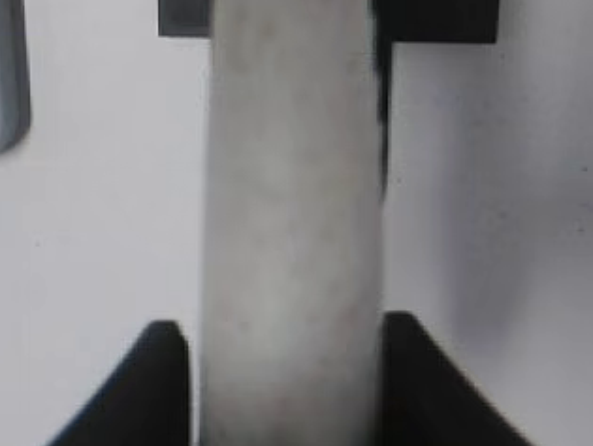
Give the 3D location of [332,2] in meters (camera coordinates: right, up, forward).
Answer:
(0.003, 0.018, 0.075)

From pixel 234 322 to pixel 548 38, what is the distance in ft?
0.52

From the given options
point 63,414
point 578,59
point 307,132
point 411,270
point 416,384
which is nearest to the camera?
point 307,132

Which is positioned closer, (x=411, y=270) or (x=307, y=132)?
(x=307, y=132)

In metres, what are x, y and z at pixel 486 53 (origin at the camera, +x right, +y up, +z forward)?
(0.045, 0.040, 0.218)

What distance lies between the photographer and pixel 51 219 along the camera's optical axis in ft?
0.79

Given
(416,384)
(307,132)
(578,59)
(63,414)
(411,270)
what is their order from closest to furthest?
(307,132) → (416,384) → (578,59) → (411,270) → (63,414)

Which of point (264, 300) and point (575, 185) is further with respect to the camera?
point (575, 185)

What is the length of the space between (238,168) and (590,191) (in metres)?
0.17

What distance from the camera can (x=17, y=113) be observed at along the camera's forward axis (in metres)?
0.23

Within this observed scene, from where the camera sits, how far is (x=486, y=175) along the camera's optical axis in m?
0.23

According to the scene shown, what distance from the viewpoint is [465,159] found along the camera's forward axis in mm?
229

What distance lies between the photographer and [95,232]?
242 millimetres

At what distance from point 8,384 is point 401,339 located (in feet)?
0.60

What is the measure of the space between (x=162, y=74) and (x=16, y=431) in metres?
0.12

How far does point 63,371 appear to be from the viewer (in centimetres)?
25.8

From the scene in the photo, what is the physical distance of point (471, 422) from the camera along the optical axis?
3.57 inches

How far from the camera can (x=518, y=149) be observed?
8.93 inches

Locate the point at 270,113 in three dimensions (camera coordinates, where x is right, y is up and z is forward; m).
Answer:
(-0.002, 0.009, 0.076)

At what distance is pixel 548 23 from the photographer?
0.21 meters

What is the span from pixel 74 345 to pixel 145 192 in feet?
0.17

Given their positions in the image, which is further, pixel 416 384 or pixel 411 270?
pixel 411 270

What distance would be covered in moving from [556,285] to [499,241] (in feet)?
0.06
